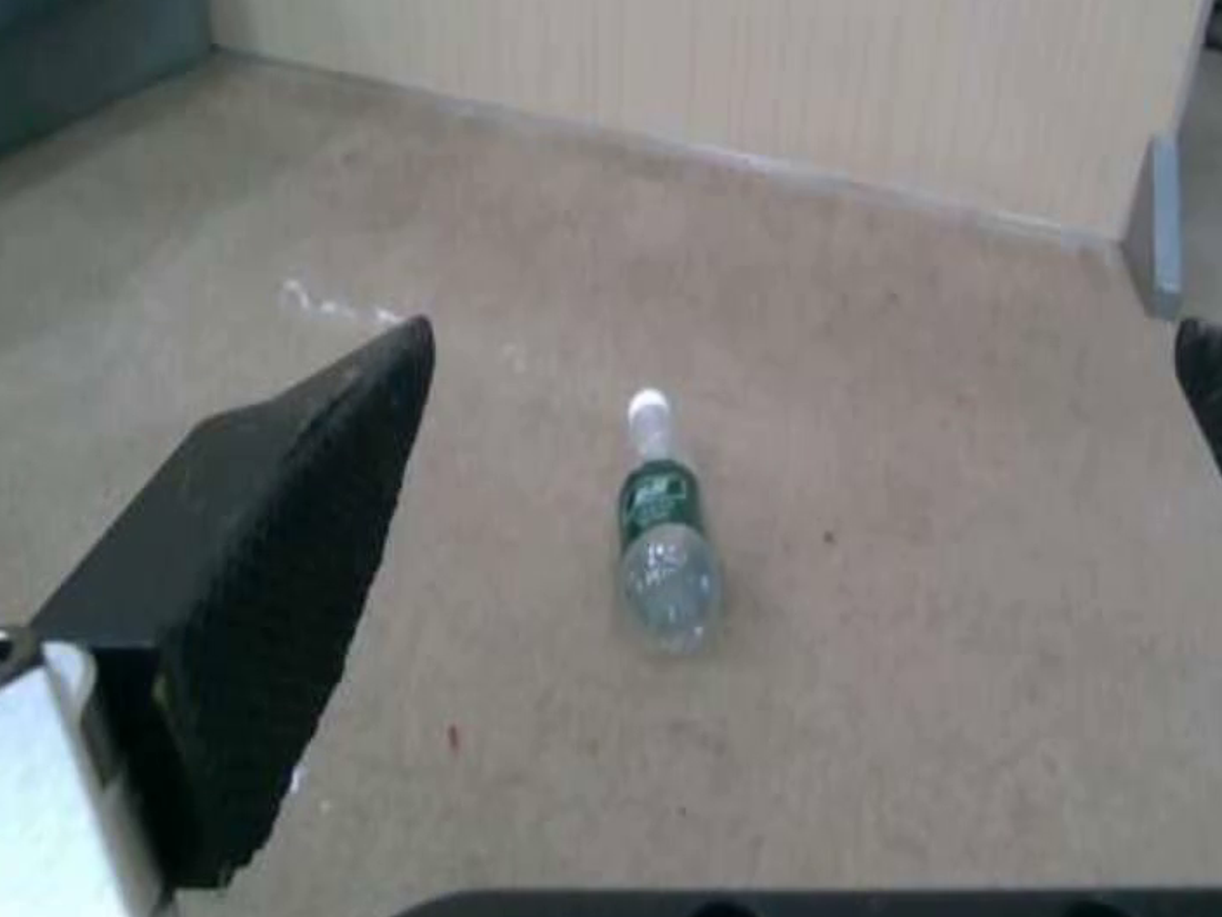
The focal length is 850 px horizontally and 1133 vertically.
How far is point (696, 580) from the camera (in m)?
0.495
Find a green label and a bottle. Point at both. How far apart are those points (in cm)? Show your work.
Green label: at (660, 494), depth ≈ 51.4 cm
Bottle: at (667, 558), depth ≈ 49.1 cm
Gap in the image plane ≈ 2.5 cm
Depth gap = 51.4 - 49.1 = 2.3 cm
Straight-line distance = √(gap in the image plane² + depth gap²) = √(2.5² + 2.3²) = 3.4 cm
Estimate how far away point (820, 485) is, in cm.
65.1
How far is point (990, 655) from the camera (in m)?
0.543
